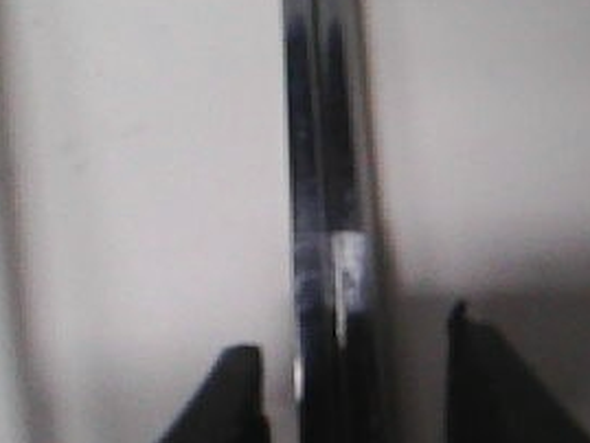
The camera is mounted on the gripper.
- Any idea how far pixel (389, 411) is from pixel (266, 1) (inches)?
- Looks like 2.1 in.
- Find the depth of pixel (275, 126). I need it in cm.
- It's roughly 13.5 cm from the lens.
